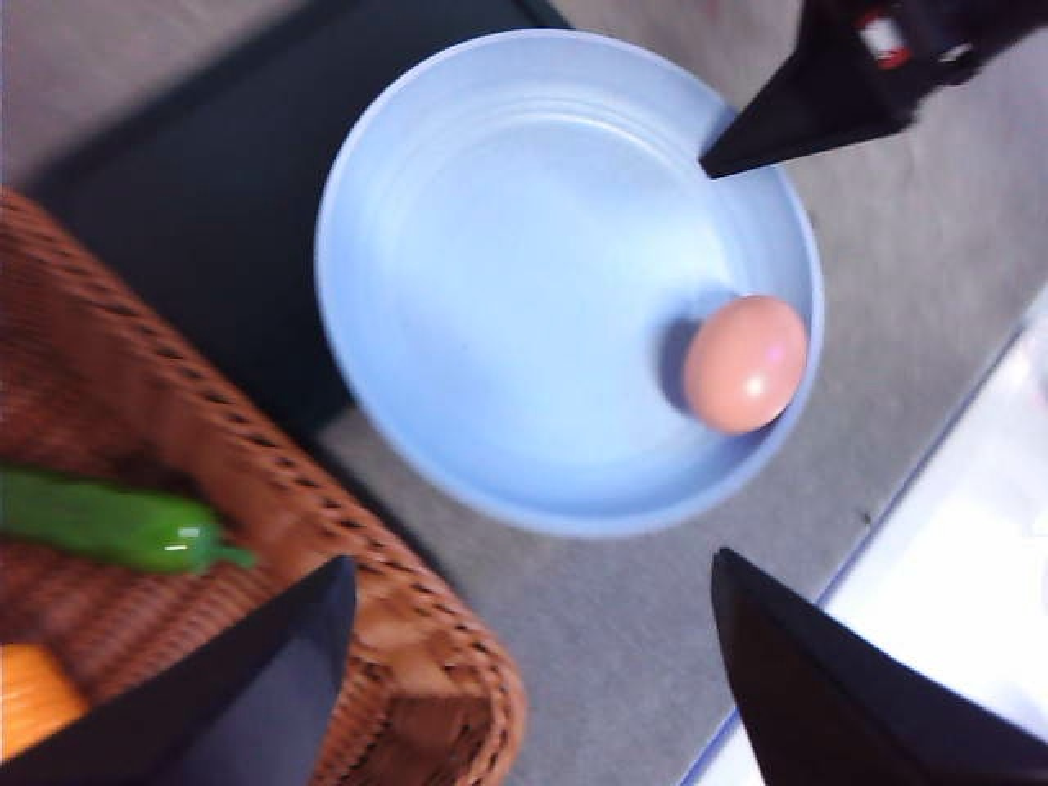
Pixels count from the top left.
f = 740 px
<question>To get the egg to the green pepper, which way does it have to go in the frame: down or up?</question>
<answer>down</answer>
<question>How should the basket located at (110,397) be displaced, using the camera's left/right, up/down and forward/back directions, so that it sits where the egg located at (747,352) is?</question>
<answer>right: 9.9 inches / up: 0.7 inches / back: 0.7 inches</answer>
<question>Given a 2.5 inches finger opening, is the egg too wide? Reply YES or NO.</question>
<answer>NO</answer>
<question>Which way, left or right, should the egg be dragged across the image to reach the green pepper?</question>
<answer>left</answer>
